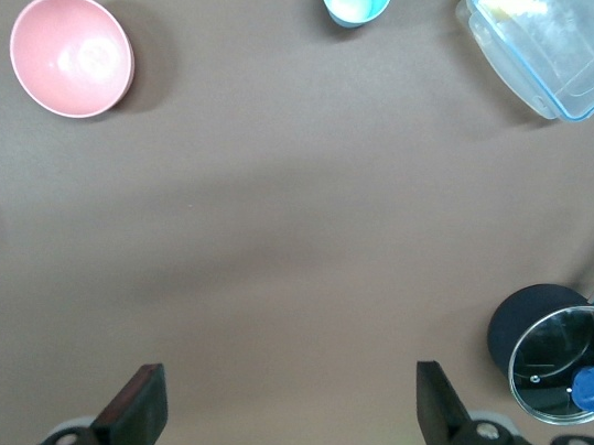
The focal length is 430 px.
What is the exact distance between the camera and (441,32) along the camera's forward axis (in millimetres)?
518

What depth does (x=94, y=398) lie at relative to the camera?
26.06 inches

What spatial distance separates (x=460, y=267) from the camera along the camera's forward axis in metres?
0.590

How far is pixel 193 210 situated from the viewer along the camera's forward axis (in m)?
0.587

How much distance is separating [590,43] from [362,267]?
0.385 meters

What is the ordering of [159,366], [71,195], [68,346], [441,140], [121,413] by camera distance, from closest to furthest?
1. [121,413]
2. [159,366]
3. [441,140]
4. [71,195]
5. [68,346]

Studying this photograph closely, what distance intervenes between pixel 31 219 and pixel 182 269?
215 mm

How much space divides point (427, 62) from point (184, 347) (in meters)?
0.519

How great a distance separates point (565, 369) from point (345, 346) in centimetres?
30.0

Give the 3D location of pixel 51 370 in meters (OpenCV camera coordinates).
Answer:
(-0.364, 0.220, 0.654)

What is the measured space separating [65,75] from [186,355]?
0.410 meters

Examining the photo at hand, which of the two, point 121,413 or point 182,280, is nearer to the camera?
point 121,413

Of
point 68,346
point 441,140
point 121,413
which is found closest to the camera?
point 121,413

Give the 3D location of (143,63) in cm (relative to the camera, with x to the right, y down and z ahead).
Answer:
(-19.3, -20.2, 54.4)

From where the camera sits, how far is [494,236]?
1.894 ft

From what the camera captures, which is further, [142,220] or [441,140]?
[142,220]

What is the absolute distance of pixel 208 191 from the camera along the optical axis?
1.900 ft

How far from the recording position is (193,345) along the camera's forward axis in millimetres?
634

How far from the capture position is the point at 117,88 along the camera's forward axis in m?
0.536

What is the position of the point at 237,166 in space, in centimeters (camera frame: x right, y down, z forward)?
(-7.8, -7.4, 57.0)

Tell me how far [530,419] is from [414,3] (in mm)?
631

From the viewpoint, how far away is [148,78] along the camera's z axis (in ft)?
1.798

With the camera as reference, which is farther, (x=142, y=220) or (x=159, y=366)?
(x=142, y=220)
